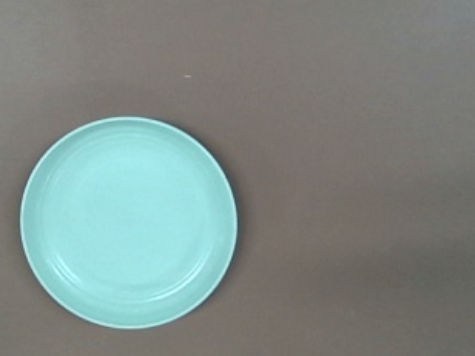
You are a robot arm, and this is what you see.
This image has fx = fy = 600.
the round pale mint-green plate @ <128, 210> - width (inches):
7.8
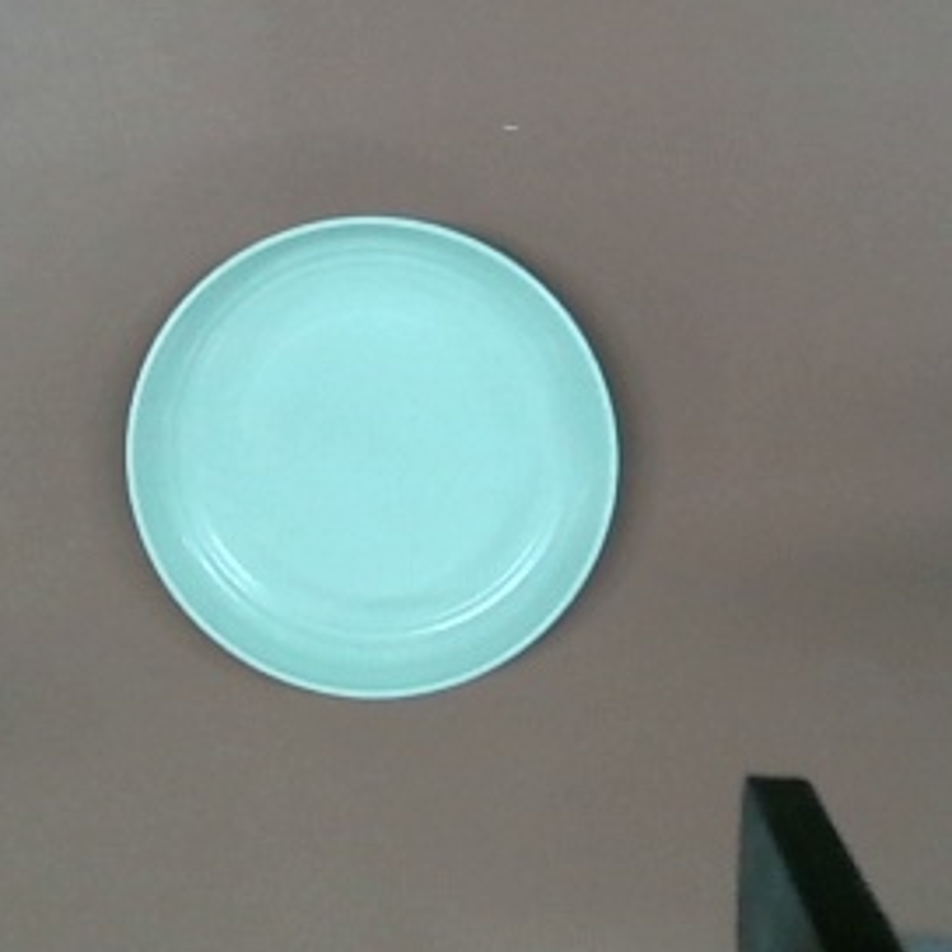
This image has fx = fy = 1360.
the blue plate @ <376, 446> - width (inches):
7.8
